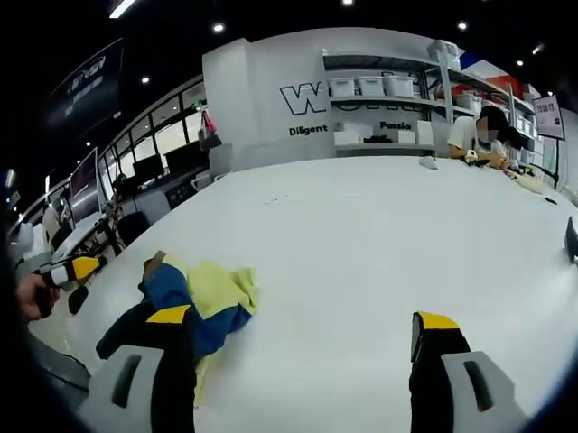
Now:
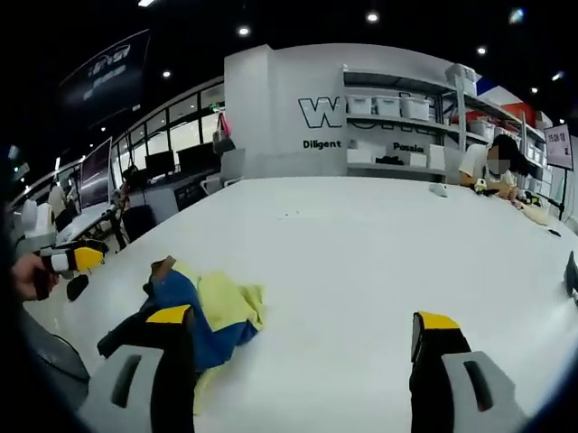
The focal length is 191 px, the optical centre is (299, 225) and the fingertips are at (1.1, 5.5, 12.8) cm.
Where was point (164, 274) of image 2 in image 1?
[154, 268]
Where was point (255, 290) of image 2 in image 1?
[245, 274]
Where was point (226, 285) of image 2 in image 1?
[216, 272]
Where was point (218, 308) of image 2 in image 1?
[208, 295]
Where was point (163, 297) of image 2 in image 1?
[154, 290]
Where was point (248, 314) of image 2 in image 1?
[240, 298]
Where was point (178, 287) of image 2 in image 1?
[168, 279]
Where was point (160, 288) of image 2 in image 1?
[151, 282]
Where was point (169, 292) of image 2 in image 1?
[159, 285]
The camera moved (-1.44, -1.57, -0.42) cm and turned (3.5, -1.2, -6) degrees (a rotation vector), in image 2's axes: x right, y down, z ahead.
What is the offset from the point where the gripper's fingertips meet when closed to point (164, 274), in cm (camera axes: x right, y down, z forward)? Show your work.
In image 1: (154, 268)
Lens distortion: too large to triangulate
Estimated depth ≈ 19.8 cm
Right of the camera ≈ -17.8 cm
Down from the camera ≈ 6.5 cm
From the fingertips = (right, down, depth) - fingertips = (-17.8, 6.5, 19.8) - (1.1, 5.5, 12.8) = (-18.9, 1.0, 7.0) cm
Would the fingertips close on that exact spot? no
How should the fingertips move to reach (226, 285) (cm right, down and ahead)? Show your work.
In image 1: (216, 272)
Lens distortion: too large to triangulate
Estimated depth ≈ 21.6 cm
Right of the camera ≈ -9.1 cm
Down from the camera ≈ 7.5 cm
From the fingertips = (right, down, depth) - fingertips = (-9.1, 7.5, 21.6) - (1.1, 5.5, 12.8) = (-10.2, 2.0, 8.8) cm
Would the fingertips close on that exact spot? no
